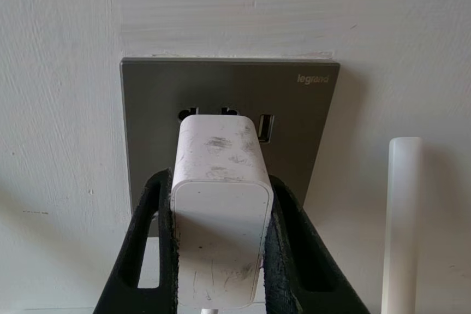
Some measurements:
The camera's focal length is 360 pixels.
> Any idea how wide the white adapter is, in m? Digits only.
0.029
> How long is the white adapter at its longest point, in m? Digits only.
0.071
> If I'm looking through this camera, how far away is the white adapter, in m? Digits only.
0.101
